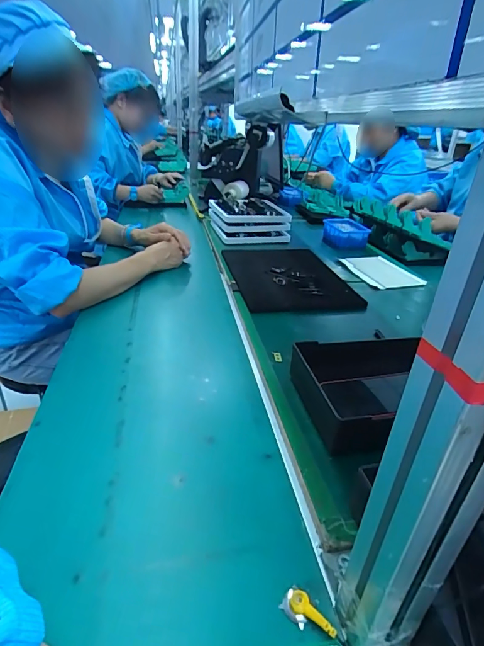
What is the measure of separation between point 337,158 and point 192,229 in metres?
1.494

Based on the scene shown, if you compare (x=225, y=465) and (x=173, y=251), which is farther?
(x=173, y=251)

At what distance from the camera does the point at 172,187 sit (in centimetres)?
164.6

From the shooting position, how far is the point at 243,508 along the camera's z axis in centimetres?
39.1

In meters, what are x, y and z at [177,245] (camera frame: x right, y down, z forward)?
(-0.160, -0.193, 0.941)

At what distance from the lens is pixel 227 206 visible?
3.796ft

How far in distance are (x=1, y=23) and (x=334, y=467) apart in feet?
2.736

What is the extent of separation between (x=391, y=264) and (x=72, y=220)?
32.30 inches

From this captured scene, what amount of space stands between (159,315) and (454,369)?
0.653 m

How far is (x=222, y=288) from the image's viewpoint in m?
0.875

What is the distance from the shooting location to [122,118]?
60.52 inches

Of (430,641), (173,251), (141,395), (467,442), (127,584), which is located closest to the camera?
(467,442)

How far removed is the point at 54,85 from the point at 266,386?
68.0 cm

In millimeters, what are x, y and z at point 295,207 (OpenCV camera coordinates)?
(220, -478, 1572)

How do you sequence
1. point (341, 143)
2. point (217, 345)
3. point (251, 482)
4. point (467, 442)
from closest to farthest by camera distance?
point (467, 442) < point (251, 482) < point (217, 345) < point (341, 143)

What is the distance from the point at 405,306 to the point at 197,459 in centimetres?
54.3

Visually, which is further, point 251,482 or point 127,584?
point 251,482

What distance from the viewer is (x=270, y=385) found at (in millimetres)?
553

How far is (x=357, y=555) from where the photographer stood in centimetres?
27.6

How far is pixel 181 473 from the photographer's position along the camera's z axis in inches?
16.70

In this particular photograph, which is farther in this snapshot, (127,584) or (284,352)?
(284,352)

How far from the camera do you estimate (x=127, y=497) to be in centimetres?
39.4

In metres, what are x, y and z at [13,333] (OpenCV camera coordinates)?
(-0.513, 0.023, 0.851)
